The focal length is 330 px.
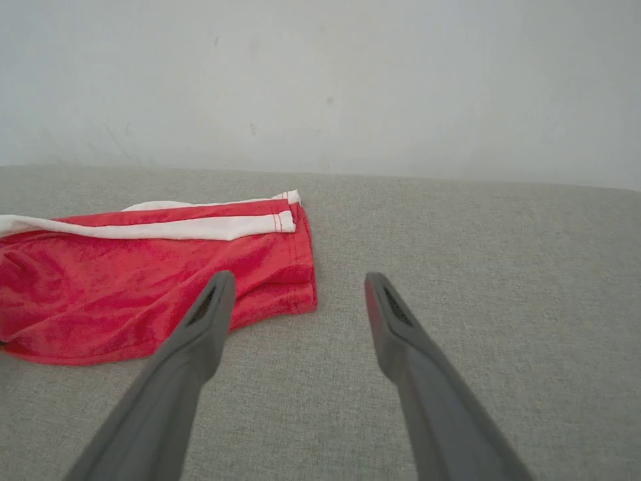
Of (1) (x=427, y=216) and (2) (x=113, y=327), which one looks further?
(1) (x=427, y=216)

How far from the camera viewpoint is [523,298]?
0.865ft

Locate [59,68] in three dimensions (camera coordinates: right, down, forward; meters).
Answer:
(-0.415, -0.274, 0.480)

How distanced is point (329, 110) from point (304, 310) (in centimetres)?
34.6

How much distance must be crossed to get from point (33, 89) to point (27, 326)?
0.510m

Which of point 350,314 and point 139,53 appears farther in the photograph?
point 139,53

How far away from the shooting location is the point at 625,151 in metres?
0.480

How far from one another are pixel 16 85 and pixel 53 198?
31.5 centimetres

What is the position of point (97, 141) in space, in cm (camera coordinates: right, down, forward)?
(-41.4, -18.3, 57.5)

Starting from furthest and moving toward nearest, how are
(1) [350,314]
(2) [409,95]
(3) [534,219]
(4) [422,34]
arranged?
1. (2) [409,95]
2. (4) [422,34]
3. (3) [534,219]
4. (1) [350,314]

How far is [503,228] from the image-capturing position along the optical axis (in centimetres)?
32.9

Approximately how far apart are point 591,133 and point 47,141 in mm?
918

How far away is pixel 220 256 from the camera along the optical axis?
268 mm

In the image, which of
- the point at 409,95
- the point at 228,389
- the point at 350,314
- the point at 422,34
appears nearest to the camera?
the point at 228,389

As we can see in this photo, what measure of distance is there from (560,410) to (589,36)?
425 mm

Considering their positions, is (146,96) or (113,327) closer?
(113,327)

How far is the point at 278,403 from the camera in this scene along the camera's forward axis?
0.671ft

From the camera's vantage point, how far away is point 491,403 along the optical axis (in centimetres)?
20.5

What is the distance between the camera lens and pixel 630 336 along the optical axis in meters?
0.240

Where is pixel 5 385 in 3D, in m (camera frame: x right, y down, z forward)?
(-0.221, 0.102, 0.207)

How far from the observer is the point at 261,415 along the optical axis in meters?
0.200

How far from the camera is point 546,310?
256 millimetres

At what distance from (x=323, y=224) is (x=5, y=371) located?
0.917ft
